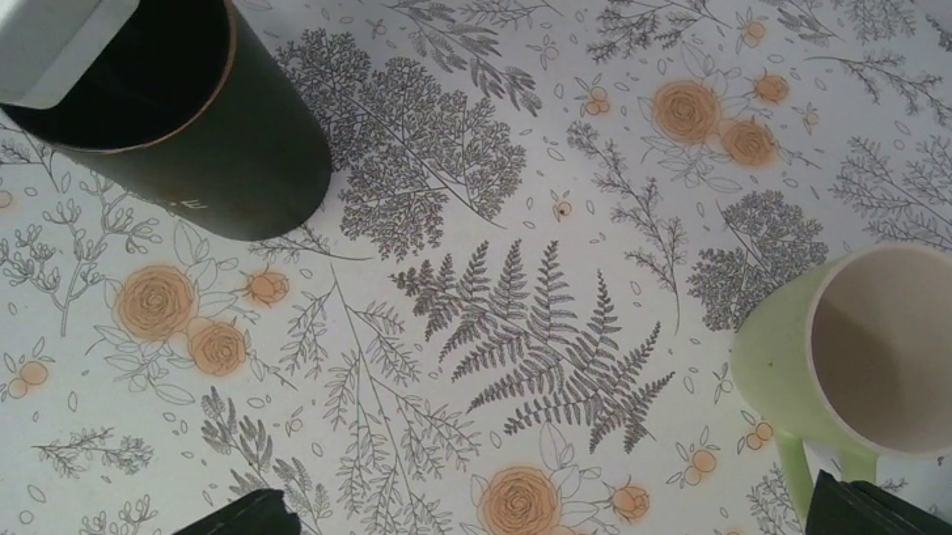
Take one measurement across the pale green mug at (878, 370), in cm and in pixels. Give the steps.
True span ≈ 7.8 cm
Edge pixels: (828, 263), (919, 457)
Apparent span = √((919 - 828)² + (457 - 263)²) = 214 px
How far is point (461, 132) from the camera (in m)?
0.313
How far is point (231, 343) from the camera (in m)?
0.287
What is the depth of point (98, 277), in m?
0.287
